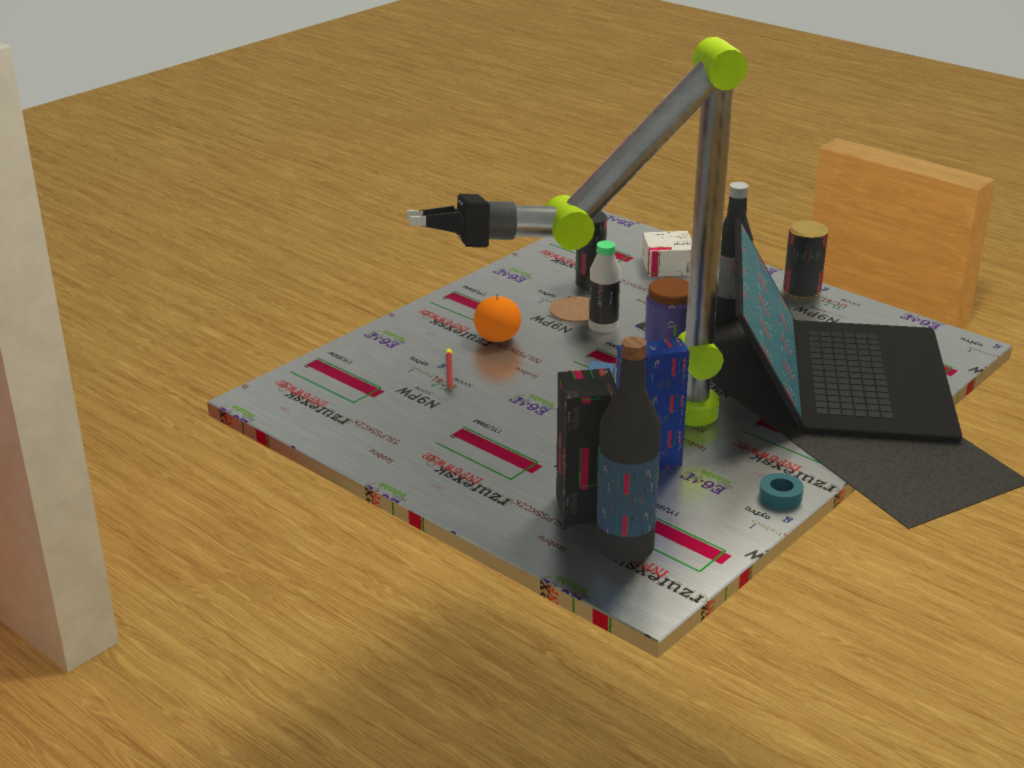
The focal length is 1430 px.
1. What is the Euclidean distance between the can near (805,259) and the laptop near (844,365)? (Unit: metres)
0.27 meters
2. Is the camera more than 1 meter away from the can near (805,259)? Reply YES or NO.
YES
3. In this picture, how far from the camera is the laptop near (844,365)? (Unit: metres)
2.25 meters
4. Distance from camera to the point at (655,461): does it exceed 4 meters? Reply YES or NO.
NO
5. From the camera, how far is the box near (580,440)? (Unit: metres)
1.85 meters
